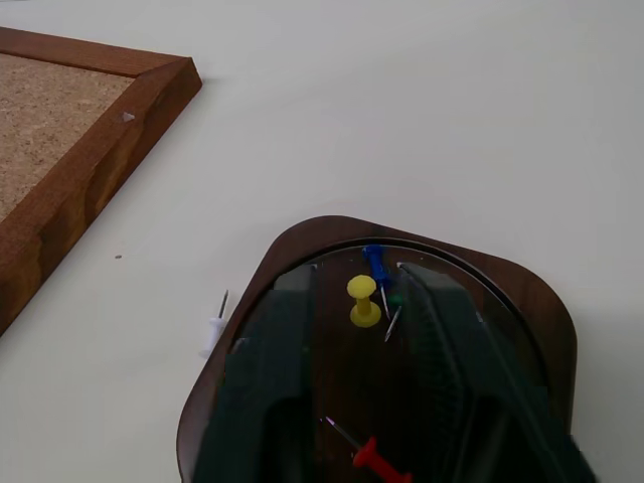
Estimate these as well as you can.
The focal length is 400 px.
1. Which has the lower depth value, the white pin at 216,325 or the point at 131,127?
The white pin at 216,325, I think.
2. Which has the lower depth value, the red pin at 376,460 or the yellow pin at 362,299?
The red pin, I think.
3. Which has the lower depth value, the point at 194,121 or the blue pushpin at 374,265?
The blue pushpin at 374,265, I think.
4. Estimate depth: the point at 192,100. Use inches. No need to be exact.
About 8 inches from the camera.
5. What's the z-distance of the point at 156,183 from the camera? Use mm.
It's roughly 167 millimeters from the lens.
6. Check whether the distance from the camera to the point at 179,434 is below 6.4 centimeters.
No.
